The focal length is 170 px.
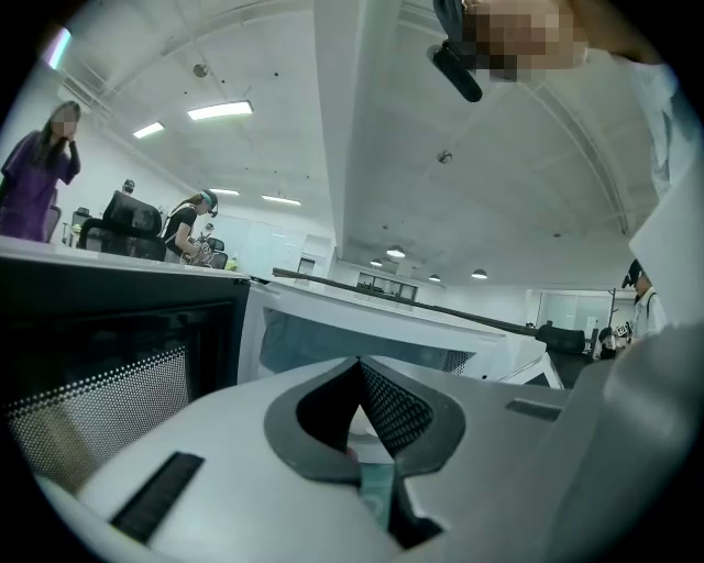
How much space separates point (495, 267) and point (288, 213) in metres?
7.644

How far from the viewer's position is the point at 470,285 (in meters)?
6.308

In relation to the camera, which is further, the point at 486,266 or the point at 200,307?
the point at 486,266

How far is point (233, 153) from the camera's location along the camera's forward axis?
295.1 centimetres

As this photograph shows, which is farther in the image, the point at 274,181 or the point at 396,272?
the point at 396,272

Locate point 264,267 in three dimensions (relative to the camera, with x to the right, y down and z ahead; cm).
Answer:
(-269.2, -34.3, 466.9)

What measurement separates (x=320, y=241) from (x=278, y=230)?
1387mm

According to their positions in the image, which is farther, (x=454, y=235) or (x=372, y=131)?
(x=454, y=235)

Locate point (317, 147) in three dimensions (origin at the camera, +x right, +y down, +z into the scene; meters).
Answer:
(-0.716, -2.607, 2.750)

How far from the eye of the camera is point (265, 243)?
472.5 centimetres

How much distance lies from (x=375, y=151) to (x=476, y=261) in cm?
549.4

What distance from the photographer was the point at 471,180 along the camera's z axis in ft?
8.057

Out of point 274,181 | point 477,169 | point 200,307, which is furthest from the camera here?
point 274,181

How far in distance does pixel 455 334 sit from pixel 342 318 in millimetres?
146

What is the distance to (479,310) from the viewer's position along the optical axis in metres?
5.518

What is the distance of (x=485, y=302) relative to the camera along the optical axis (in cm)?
535.6

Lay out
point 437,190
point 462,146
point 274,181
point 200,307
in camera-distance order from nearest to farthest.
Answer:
point 200,307 < point 462,146 < point 437,190 < point 274,181

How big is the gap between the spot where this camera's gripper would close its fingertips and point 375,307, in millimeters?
80

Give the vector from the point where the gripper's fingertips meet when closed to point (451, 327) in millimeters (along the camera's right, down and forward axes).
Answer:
(115, 7, 77)

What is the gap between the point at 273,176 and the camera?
393.6 cm

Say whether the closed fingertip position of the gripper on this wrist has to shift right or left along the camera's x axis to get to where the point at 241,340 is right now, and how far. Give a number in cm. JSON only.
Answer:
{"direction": "left", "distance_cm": 14.1}

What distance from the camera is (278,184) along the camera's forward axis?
14.154 feet

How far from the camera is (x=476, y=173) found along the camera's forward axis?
2229 millimetres

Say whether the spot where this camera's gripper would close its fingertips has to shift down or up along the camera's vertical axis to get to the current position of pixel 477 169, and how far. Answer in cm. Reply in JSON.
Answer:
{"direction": "up", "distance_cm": 194.3}

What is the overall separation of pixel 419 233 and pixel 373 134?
3685 mm

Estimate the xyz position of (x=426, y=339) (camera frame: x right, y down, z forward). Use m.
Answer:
(0.090, 0.075, 0.189)

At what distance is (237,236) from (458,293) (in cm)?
888.5
